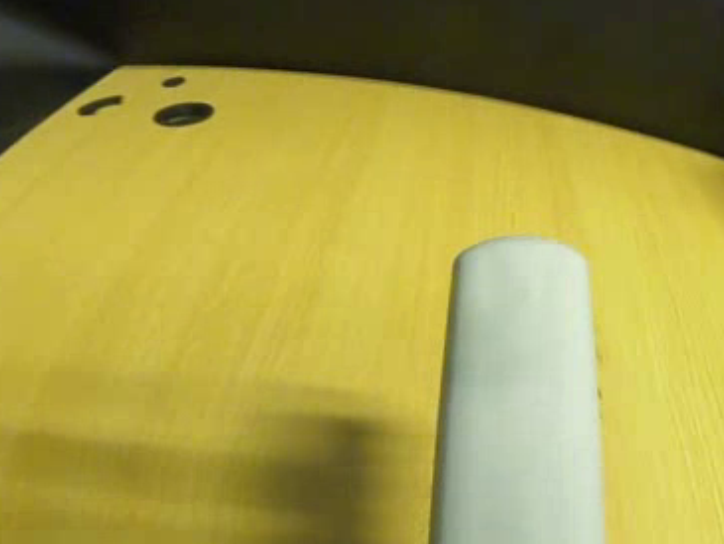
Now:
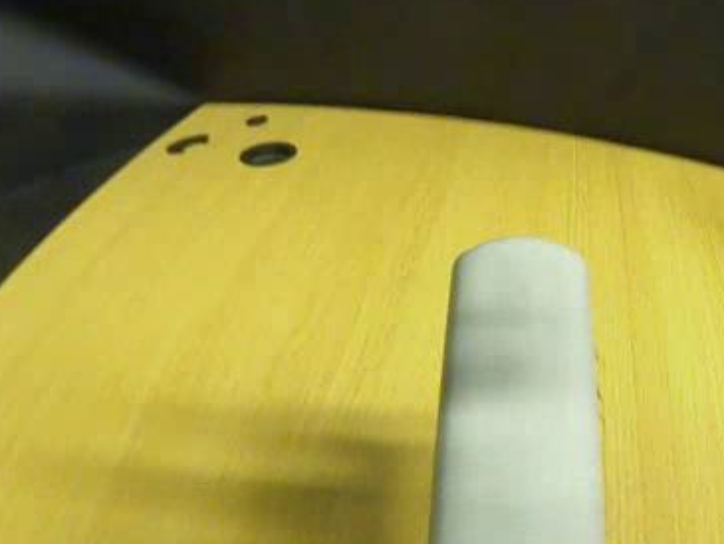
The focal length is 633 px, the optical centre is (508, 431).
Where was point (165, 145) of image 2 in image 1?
[77, 107]
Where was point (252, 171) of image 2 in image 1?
[167, 132]
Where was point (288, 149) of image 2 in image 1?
[205, 110]
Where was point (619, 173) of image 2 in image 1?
[550, 141]
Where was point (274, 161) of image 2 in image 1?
[190, 122]
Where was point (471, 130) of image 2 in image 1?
[397, 94]
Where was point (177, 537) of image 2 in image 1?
[90, 525]
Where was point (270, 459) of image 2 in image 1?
[188, 437]
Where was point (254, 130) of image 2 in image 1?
[171, 91]
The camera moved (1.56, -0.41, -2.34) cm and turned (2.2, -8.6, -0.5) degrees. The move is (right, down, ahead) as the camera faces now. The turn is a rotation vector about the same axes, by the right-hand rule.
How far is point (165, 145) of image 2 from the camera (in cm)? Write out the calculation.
In image 1: (77, 107)
Lens distortion: too large to triangulate
Estimated depth ≈ 52.4 cm
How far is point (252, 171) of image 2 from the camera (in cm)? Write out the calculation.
In image 1: (167, 132)
Lens distortion: too large to triangulate
Estimated depth ≈ 49.5 cm
